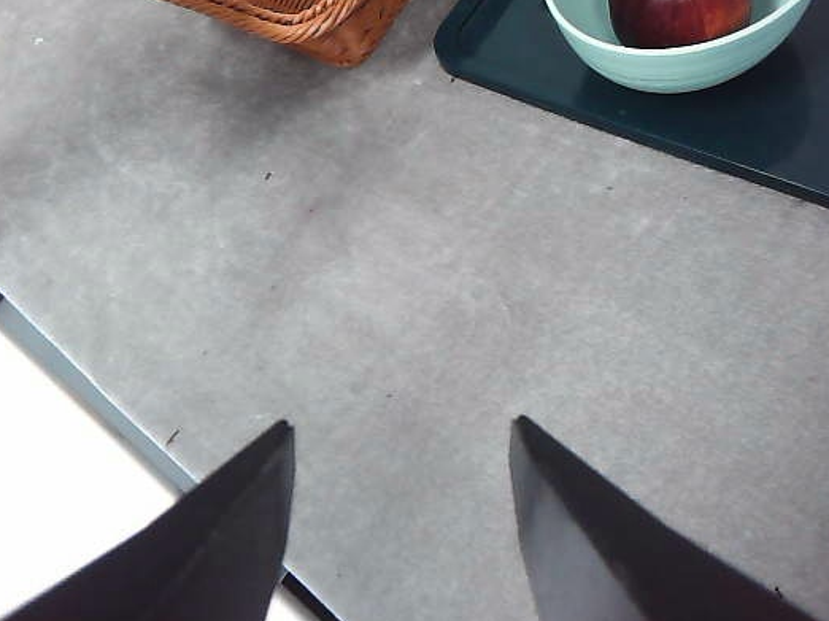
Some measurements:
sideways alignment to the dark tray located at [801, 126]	177 millimeters right
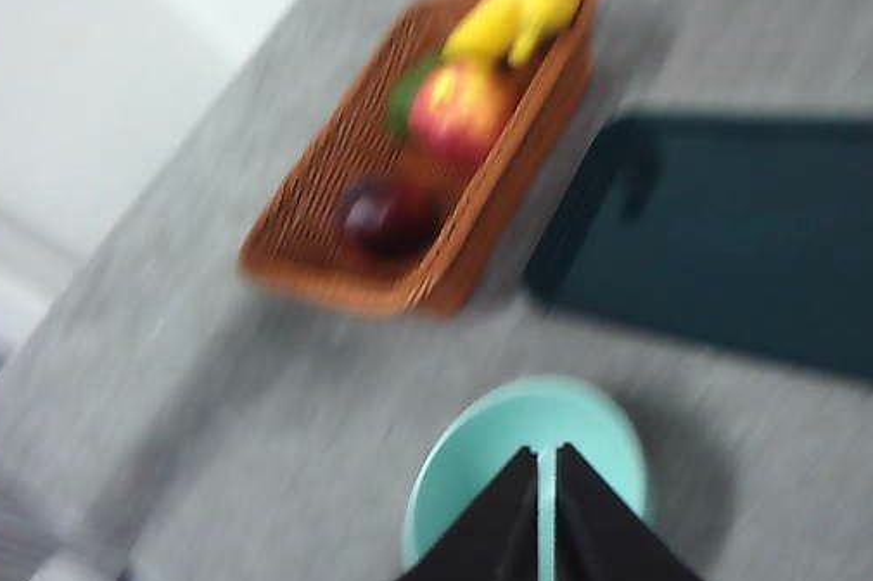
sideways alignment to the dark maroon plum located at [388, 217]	104 millimeters left
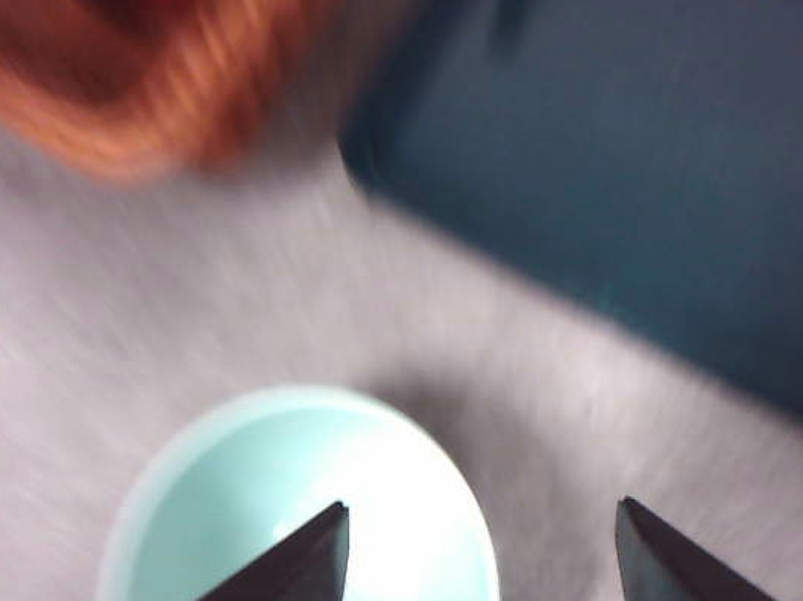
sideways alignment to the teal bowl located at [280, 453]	69 millimeters left
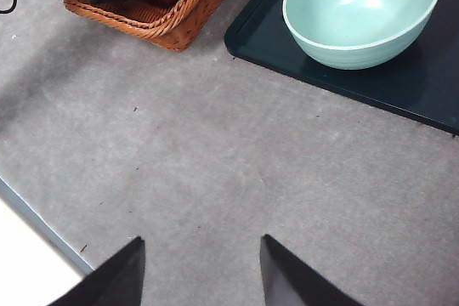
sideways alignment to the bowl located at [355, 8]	148 millimeters right
